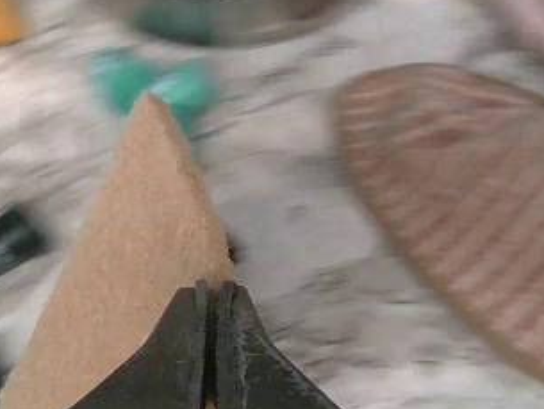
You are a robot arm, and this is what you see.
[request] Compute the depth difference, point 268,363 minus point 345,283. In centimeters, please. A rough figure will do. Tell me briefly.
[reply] I'd say -27 cm.
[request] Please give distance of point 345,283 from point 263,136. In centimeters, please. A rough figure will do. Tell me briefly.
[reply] Roughly 11 cm.
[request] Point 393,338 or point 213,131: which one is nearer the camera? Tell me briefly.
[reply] The closer one is point 393,338.
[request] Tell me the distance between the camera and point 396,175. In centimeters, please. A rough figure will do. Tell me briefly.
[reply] It's about 38 cm away.
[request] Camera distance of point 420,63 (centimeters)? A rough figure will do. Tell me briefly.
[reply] 44 cm, roughly.
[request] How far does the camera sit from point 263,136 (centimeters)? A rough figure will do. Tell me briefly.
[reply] Looks like 42 cm.
